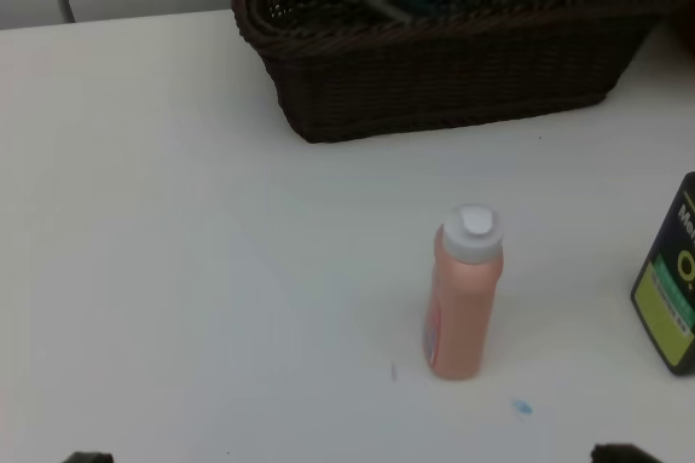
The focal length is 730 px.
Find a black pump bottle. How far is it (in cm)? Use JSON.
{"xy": [682, 289], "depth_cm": 38.6}
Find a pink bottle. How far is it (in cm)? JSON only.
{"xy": [464, 296], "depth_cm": 35.8}
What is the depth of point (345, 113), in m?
0.539
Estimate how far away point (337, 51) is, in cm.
48.1
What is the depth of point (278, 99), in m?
0.553
